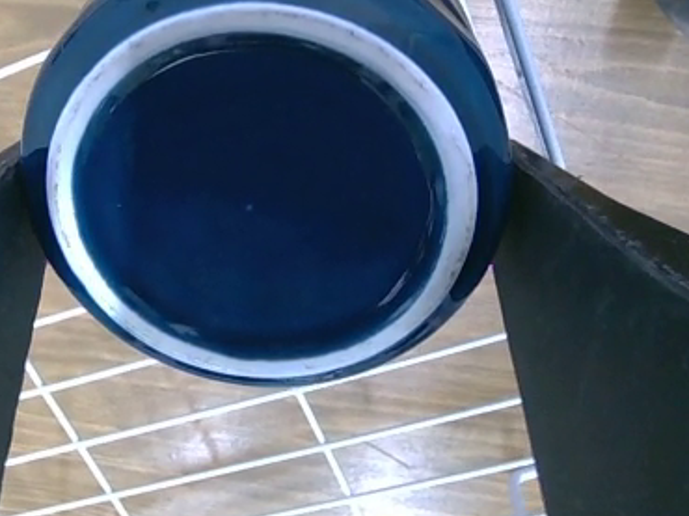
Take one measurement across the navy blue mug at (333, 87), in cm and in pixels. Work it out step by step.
Actual size ≈ 7.0 cm
Opposite edges: (79, 19), (507, 134)
Apparent size = √((507 - 79)² + (134 - 19)²) = 443 px
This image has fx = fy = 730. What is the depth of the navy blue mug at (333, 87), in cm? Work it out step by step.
Depth = focal length · actual size / apparent size = 730 · 7.0 / 443 = 11.5 cm
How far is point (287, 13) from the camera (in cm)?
10.7
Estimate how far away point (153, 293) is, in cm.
12.5
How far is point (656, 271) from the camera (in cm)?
8.3
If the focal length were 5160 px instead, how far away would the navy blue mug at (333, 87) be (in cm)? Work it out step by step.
Depth = focal length · actual size / apparent size = 5160 · 7.0 / 443 = 81.5 cm
